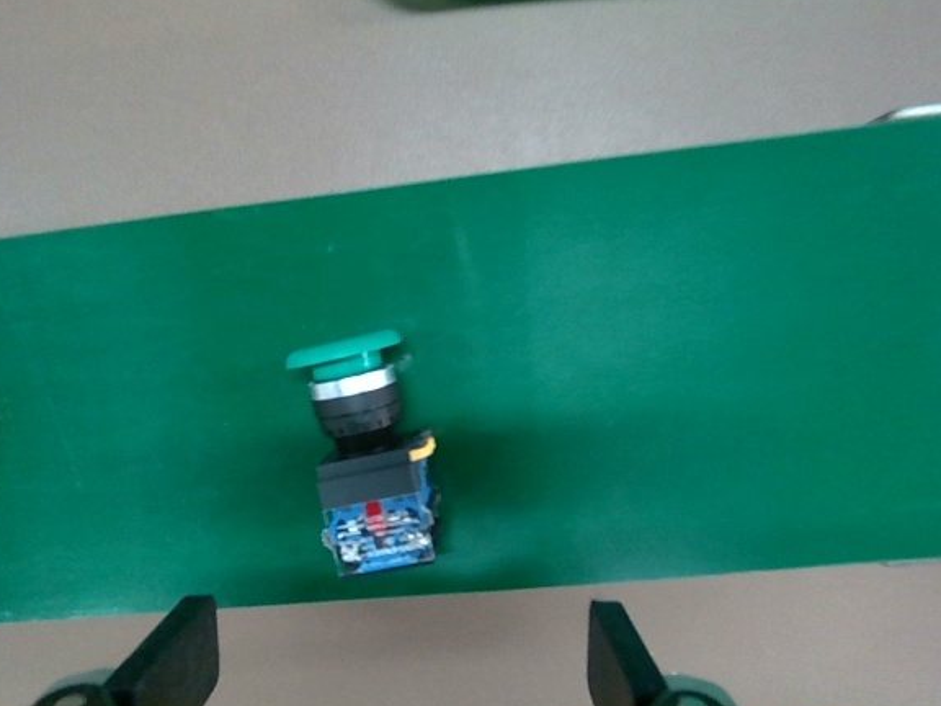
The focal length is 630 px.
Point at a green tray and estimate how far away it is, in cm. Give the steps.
Pixel: (683, 363)
Edges: (431, 183), (462, 591)
Apparent size = √((462 − 431)² + (591 − 183)²) = 409 px
Real size ≈ 14.5 cm
Depth = focal length × real size ÷ apparent size = 630 × 14.5 ÷ 409 = 22.3 cm
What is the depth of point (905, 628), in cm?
28.9
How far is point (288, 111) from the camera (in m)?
0.288
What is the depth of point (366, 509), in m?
0.203
